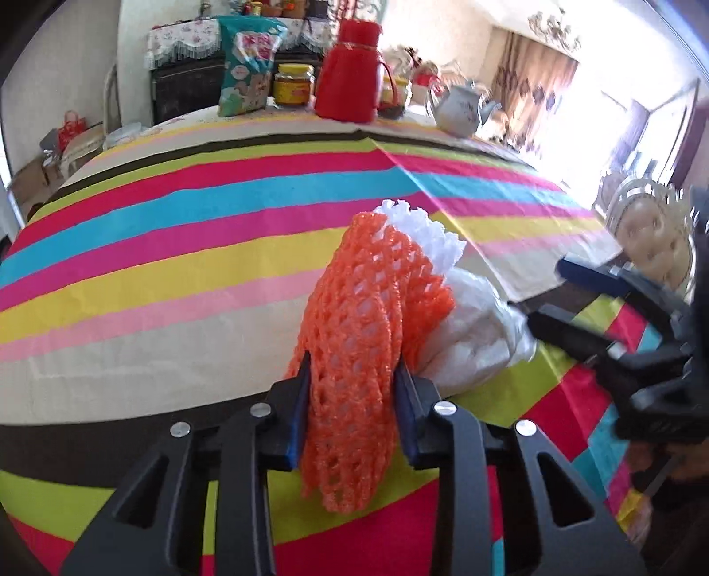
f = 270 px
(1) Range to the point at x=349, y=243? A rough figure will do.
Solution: 0.11 meters.
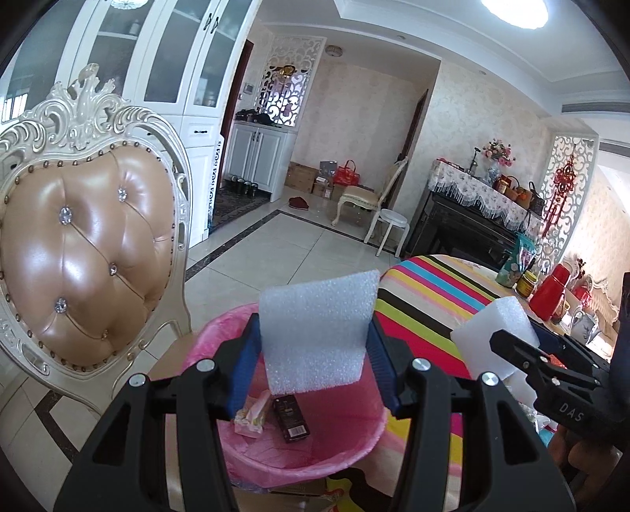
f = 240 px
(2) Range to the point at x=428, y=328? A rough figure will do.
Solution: 0.45 meters.
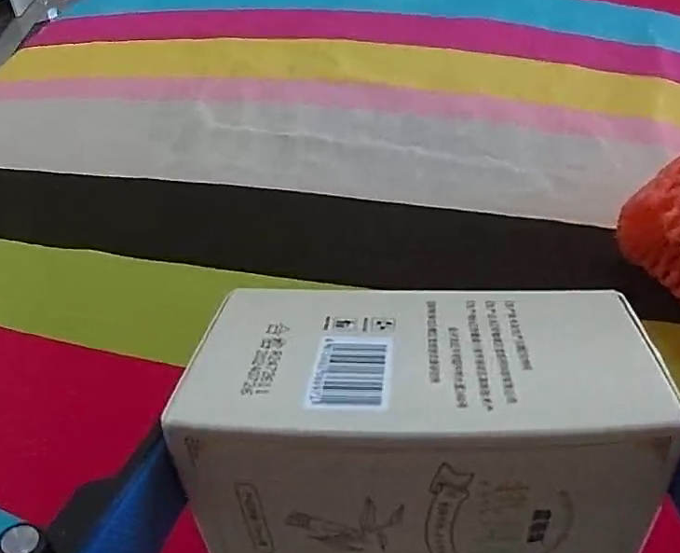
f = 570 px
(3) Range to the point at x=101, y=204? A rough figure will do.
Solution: 0.24 meters.
